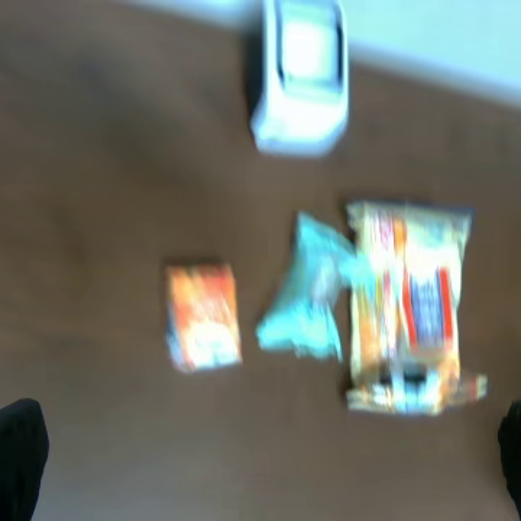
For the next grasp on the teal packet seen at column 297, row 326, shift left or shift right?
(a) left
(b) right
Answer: (b)
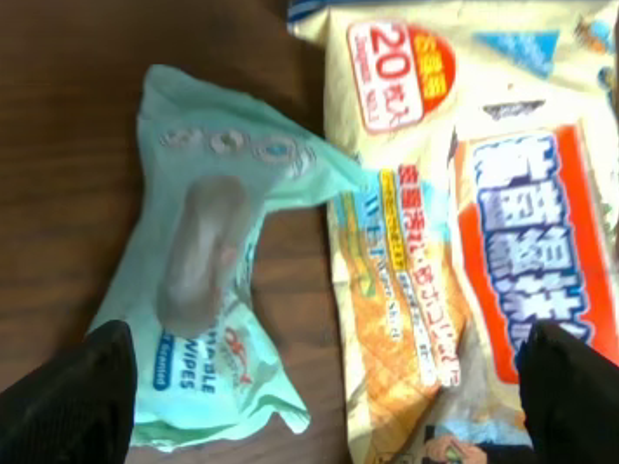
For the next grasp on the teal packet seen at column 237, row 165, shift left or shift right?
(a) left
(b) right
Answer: (a)
